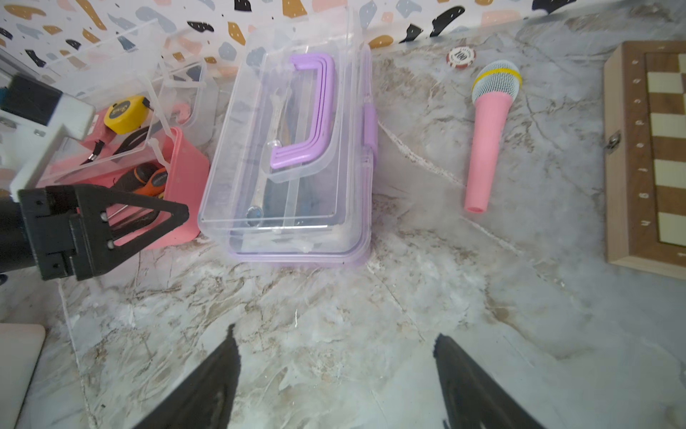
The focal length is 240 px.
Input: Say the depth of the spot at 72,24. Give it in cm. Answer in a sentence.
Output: Along the camera's viewing axis, the spot at 72,24 is 45 cm out.
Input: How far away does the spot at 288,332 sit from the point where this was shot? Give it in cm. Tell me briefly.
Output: The spot at 288,332 sits 28 cm from the camera.
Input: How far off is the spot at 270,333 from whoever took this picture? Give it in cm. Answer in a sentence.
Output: The z-distance from the camera to the spot at 270,333 is 29 cm.
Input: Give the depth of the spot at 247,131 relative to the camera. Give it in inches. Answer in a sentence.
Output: Relative to the camera, the spot at 247,131 sits at a depth of 11 in.
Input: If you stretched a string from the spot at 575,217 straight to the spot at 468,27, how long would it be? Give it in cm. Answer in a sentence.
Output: In the real scene, the spot at 575,217 and the spot at 468,27 are separated by 33 cm, point to point.
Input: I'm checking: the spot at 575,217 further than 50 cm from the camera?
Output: no
